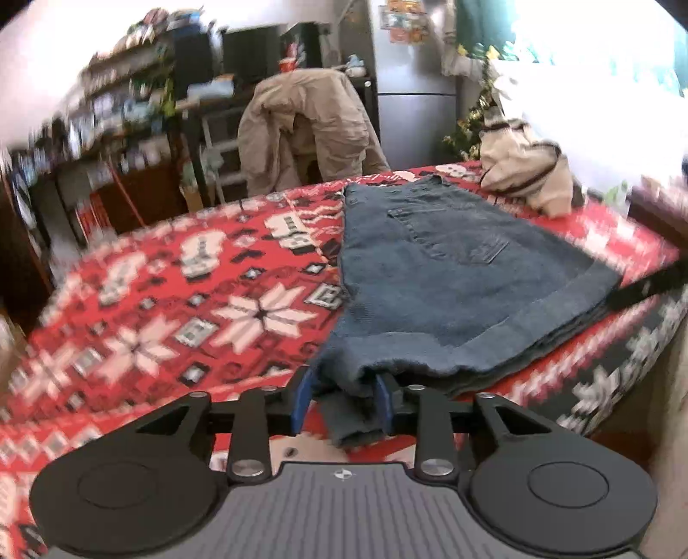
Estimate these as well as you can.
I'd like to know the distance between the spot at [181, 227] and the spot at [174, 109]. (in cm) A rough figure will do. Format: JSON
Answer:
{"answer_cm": 120}
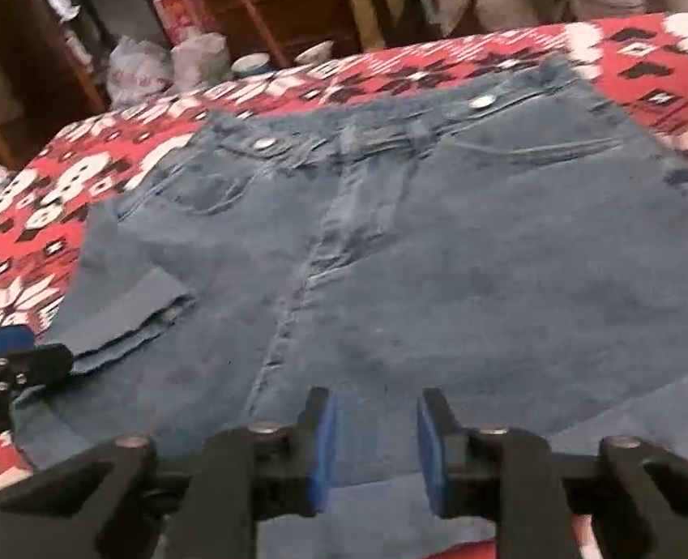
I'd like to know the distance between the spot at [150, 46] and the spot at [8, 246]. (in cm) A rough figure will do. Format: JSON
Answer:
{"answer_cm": 191}
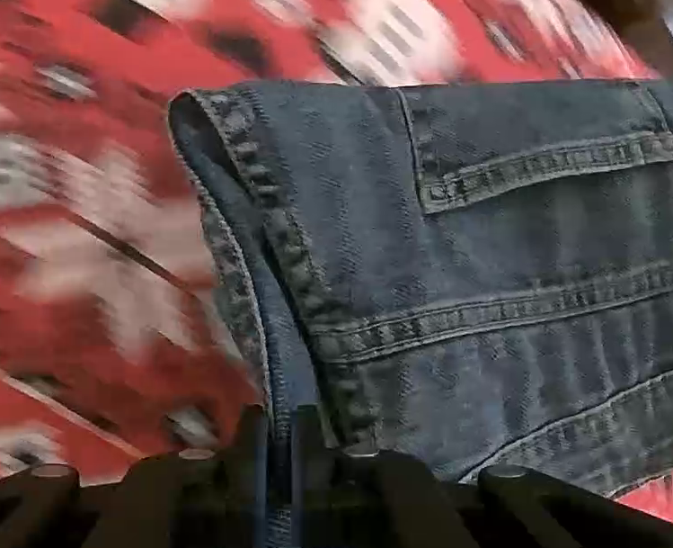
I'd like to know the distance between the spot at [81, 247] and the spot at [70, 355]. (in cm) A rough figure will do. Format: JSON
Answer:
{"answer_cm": 5}
